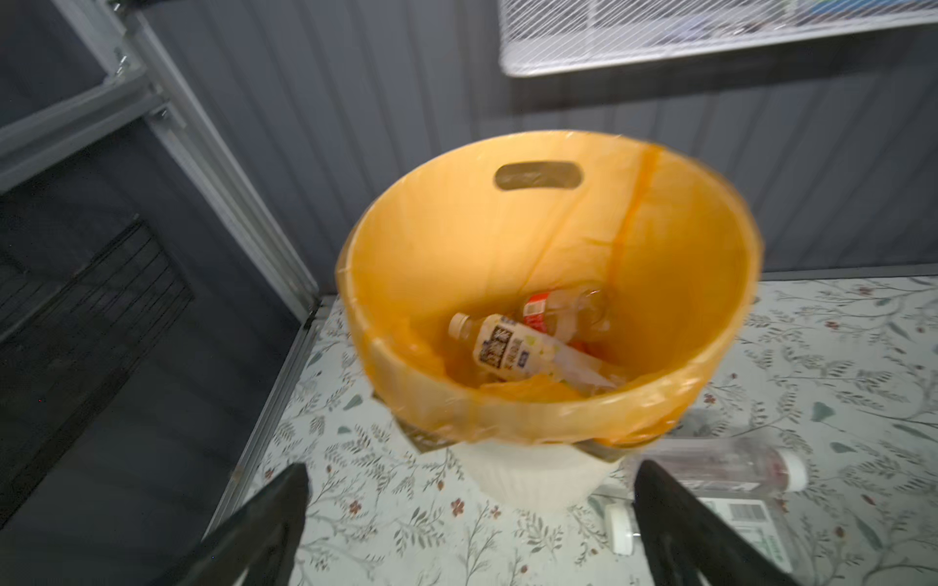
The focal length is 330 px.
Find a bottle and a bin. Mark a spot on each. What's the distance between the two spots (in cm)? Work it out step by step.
Bottle: at (568, 314), depth ≈ 38.0 cm
Bin: at (529, 212), depth ≈ 36.4 cm
Difference in the image plane ≈ 11.6 cm
Depth difference = 38.0 - 36.4 = 1.6 cm
Distance = √(difference in the image plane² + depth difference²) = √(11.6² + 1.6²) = 11.7 cm
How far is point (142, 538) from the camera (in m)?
0.38
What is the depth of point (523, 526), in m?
0.37
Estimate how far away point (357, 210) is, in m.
0.53
